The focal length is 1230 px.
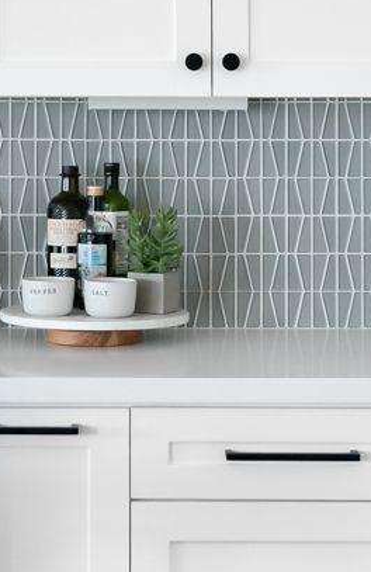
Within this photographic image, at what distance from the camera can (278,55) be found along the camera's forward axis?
89.1 inches

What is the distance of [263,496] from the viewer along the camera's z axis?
2.05 m

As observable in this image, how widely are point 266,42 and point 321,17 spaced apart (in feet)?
0.37

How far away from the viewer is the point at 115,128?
8.43ft

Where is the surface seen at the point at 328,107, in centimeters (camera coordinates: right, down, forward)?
(30, -38, 258)

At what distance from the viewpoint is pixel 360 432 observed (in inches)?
80.8

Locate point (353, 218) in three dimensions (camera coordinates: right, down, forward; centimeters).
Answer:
(35, -14, 260)

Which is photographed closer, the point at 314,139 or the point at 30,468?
the point at 30,468

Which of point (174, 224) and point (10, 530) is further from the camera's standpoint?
point (174, 224)

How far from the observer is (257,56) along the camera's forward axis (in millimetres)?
2265

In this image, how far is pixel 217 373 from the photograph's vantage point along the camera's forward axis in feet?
6.85

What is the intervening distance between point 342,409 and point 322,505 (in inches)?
6.3

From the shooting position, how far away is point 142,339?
241cm

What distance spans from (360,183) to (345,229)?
0.34ft

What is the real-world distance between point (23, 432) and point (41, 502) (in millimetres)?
119

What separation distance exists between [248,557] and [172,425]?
25 centimetres

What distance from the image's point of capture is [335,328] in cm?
261

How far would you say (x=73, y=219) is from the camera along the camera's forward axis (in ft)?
7.89

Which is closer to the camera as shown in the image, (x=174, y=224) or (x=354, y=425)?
(x=354, y=425)

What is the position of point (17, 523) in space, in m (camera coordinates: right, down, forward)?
(-0.28, 0.39, 2.04)

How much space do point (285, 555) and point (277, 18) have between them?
956 millimetres
